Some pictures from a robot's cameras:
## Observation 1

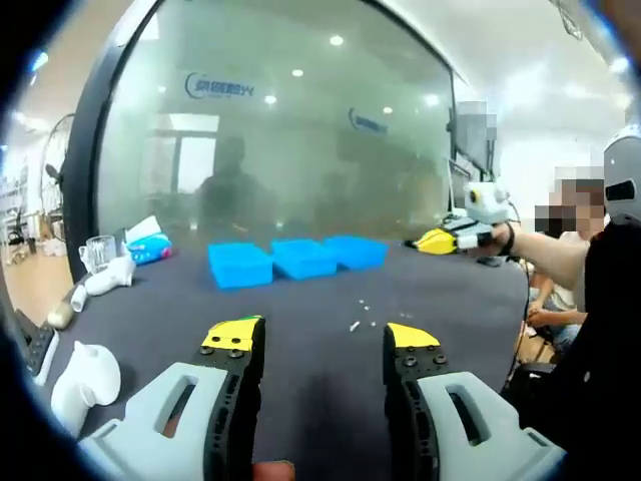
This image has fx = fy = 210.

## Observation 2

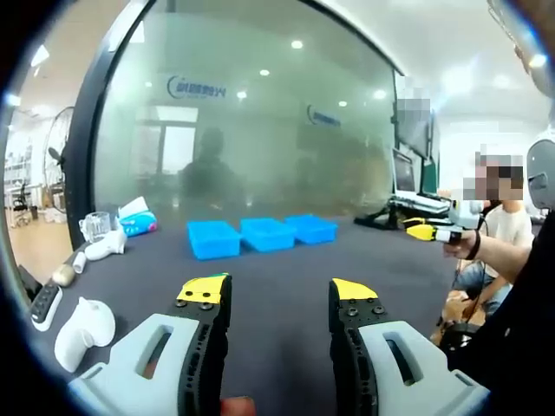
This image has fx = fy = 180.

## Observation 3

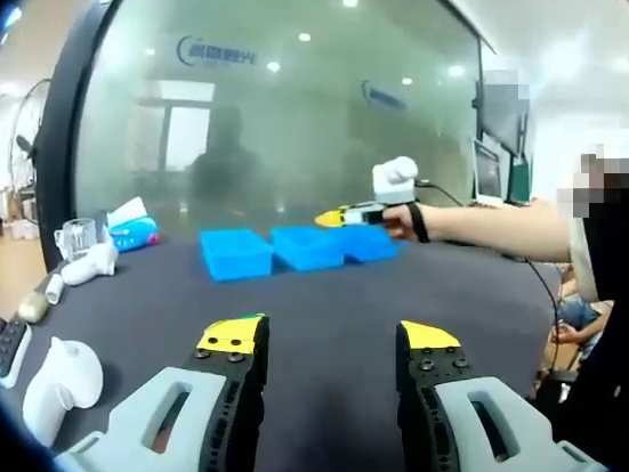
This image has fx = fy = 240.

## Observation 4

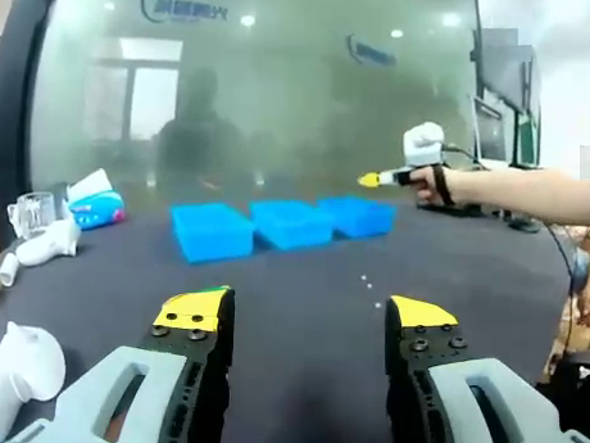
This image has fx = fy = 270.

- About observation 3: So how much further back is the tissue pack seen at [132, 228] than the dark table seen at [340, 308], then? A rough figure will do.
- 0.10 metres.
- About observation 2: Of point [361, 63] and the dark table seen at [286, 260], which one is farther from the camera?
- Point [361, 63].
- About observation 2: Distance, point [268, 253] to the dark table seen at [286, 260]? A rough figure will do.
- I'd say 0.06 metres.
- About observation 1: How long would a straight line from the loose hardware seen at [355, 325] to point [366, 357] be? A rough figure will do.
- Around 0.07 metres.
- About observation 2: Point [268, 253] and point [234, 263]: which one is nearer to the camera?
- Point [234, 263] is closest.
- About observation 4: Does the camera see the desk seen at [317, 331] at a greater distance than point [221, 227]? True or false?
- False
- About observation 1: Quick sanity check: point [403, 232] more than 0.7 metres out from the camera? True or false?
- True
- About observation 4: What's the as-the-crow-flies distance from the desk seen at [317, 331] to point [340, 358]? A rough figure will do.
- Estimated: 0.05 metres.
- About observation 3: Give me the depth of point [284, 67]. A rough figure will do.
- Around 0.60 metres.
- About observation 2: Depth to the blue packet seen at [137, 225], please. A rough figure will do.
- Maybe 0.43 metres.
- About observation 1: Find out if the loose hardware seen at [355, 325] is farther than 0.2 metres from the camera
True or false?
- True
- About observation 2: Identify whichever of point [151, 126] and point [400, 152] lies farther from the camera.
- Probably point [400, 152].
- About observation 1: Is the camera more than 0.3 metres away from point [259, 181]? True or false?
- True
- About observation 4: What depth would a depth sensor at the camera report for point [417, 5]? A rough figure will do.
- Somewhere near 0.81 metres.
